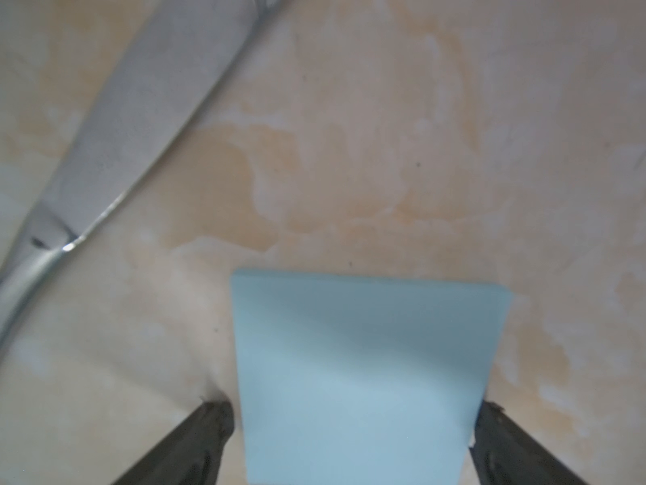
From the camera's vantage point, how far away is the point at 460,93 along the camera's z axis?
0.063 meters

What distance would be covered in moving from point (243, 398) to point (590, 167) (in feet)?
0.390

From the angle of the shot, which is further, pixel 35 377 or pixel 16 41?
pixel 35 377

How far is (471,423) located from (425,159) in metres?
0.085

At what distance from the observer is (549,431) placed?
9.1 centimetres

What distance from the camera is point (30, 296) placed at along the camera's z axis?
0.272 feet

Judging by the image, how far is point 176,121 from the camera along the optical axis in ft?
0.220

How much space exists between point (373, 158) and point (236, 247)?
43mm

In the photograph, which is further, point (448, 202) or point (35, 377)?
point (35, 377)

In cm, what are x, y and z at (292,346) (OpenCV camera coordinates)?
(-0.9, 3.1, 8.4)

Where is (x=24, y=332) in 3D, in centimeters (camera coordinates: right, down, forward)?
(-9.2, 2.6, 8.7)

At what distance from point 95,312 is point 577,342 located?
0.489ft

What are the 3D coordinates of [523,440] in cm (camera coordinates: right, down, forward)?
(5.3, 4.9, 6.7)

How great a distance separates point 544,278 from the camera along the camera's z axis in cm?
7.5

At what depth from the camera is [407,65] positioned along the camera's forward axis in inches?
2.43

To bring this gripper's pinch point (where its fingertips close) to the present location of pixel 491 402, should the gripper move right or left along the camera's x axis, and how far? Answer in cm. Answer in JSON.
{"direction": "right", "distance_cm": 5.3}

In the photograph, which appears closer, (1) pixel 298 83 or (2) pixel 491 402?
(1) pixel 298 83

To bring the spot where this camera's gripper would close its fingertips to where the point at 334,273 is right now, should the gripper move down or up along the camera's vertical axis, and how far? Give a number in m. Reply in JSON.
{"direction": "up", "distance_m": 0.046}

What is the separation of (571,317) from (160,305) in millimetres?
124

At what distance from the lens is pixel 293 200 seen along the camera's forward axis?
0.235 ft

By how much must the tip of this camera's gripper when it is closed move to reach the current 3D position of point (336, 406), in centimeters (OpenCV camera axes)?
(0.0, -0.2, -0.3)

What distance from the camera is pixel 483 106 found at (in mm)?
63

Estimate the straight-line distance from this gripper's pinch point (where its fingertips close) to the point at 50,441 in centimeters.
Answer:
10.6

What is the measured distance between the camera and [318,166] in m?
0.069

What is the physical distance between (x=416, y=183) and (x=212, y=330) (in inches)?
2.84
